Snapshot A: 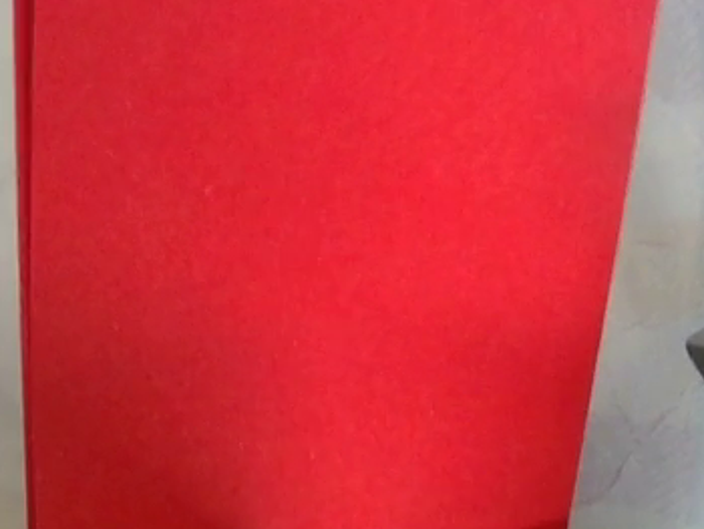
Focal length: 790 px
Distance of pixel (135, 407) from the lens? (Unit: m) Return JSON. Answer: {"estimate_m": 0.078}
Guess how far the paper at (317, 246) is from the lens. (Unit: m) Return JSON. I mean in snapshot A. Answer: {"estimate_m": 0.096}
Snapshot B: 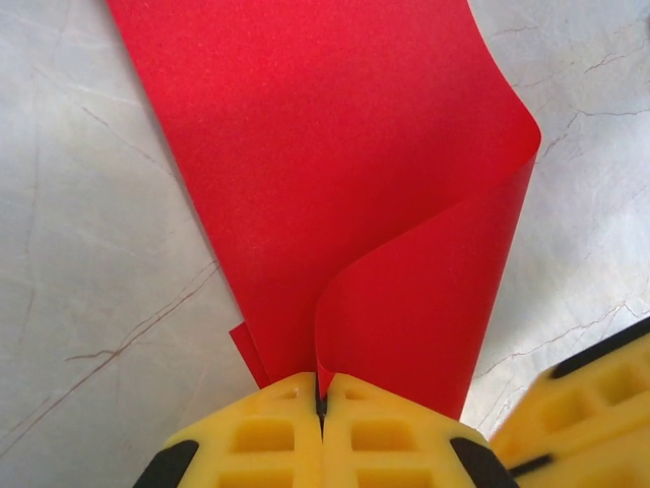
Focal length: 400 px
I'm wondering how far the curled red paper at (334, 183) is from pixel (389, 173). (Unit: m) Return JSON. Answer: {"estimate_m": 0.017}
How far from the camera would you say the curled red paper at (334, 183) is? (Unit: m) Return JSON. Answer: {"estimate_m": 0.095}
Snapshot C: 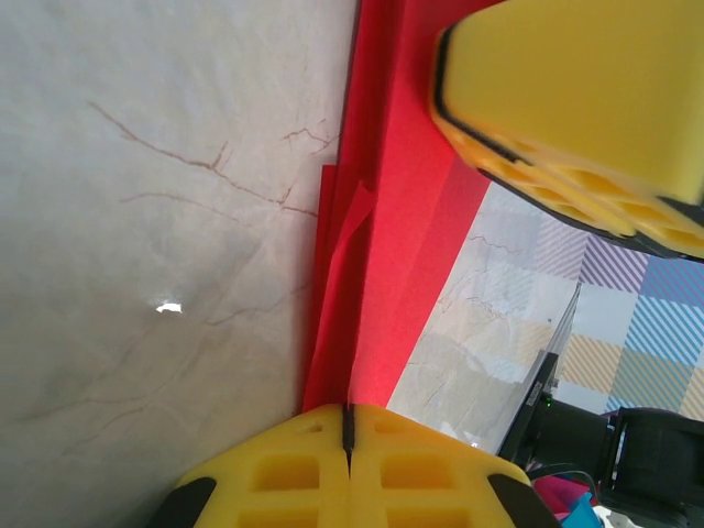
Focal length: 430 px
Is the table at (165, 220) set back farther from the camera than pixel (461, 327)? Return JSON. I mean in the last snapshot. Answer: {"estimate": false}
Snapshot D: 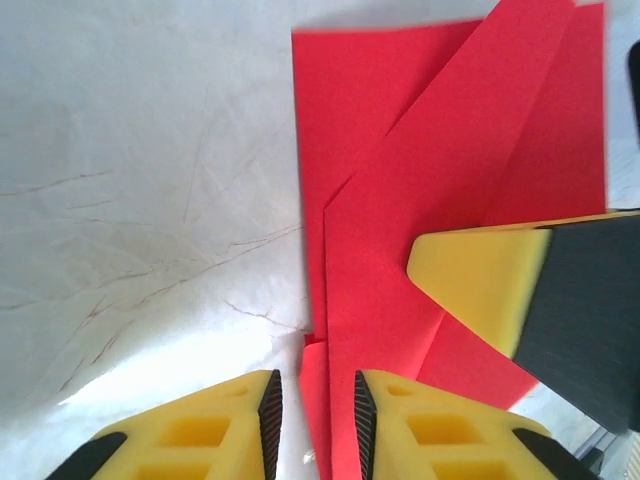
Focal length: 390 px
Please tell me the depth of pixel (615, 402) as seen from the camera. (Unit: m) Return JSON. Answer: {"estimate_m": 0.093}
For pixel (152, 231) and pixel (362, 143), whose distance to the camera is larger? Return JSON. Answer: {"estimate": "pixel (362, 143)"}
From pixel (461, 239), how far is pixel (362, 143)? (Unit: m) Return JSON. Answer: {"estimate_m": 0.044}
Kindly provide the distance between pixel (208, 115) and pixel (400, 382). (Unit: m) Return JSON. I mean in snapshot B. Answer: {"estimate_m": 0.081}
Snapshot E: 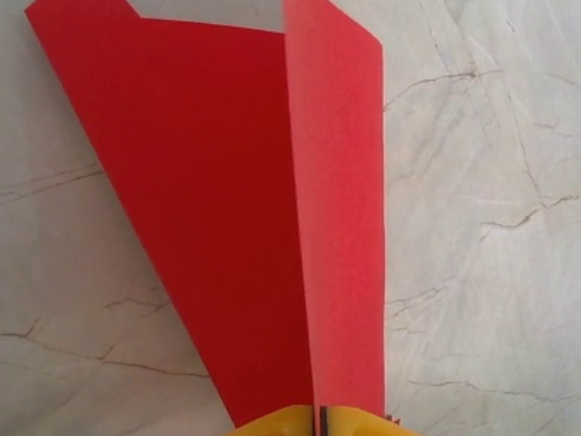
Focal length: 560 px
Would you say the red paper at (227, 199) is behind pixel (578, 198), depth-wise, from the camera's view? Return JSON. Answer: {"estimate": false}
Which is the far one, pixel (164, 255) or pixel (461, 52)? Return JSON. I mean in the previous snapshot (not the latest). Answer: {"estimate": "pixel (461, 52)"}
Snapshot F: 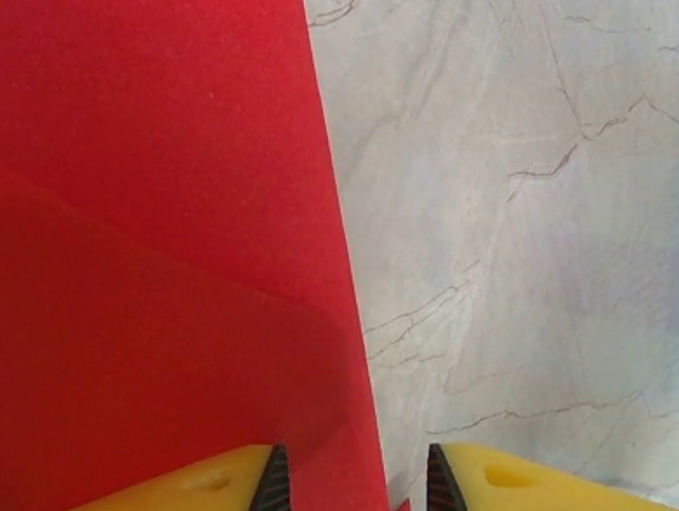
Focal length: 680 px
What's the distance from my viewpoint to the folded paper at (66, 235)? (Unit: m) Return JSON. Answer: {"estimate_m": 0.073}
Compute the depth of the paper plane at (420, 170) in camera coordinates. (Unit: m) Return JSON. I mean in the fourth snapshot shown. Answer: {"estimate_m": 0.131}
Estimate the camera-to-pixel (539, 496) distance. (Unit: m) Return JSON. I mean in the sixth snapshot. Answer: {"estimate_m": 0.074}
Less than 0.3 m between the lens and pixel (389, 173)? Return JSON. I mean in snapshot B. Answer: {"estimate": true}
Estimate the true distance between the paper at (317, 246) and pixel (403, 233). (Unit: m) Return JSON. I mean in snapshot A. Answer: {"estimate_m": 0.016}
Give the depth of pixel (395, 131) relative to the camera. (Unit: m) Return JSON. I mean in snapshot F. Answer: {"estimate_m": 0.110}
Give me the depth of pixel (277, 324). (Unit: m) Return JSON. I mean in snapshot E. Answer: {"estimate_m": 0.122}
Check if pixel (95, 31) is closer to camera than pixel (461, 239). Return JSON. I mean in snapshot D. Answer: {"estimate": true}
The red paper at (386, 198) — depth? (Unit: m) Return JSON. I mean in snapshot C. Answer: {"estimate_m": 0.086}
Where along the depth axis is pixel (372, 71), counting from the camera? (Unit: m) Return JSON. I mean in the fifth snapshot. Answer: {"estimate_m": 0.136}
